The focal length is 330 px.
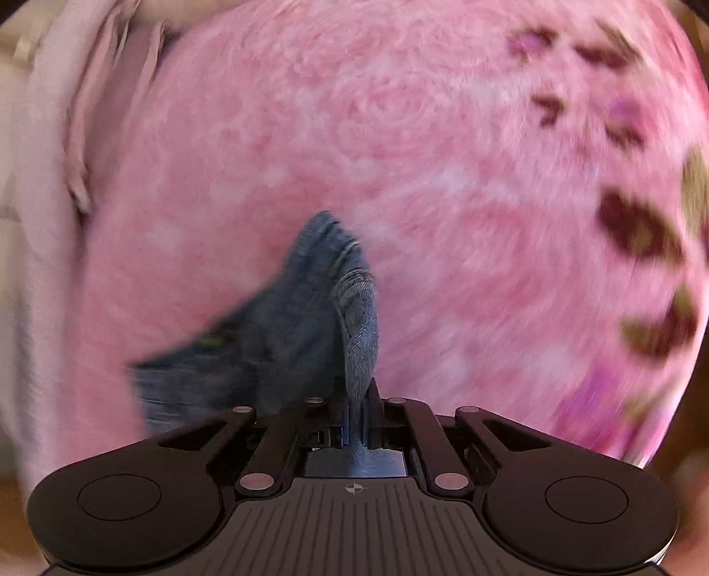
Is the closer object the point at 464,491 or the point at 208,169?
the point at 464,491

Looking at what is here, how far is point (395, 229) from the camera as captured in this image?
9.12 inches

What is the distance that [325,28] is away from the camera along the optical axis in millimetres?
274

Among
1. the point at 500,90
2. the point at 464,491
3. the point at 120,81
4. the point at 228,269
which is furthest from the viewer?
the point at 120,81

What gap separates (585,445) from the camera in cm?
16.1

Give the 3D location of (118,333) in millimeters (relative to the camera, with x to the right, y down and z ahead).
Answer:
(-381, 38, 436)

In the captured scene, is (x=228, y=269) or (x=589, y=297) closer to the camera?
(x=589, y=297)

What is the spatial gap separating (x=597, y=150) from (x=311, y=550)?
25.2 cm

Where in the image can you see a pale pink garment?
(48, 199)

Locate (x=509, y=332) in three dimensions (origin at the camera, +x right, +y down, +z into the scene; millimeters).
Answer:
(96, 14, 191)

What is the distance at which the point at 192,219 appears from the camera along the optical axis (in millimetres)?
359

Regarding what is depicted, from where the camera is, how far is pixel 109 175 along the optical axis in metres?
0.472

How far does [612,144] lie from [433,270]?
16.3 centimetres

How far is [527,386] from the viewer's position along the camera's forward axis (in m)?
0.183

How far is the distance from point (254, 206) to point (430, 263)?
0.613 ft

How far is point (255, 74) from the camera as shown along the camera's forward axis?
32.6 centimetres

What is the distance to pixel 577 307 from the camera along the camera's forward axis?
16.9 cm

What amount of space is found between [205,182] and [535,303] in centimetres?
37.0
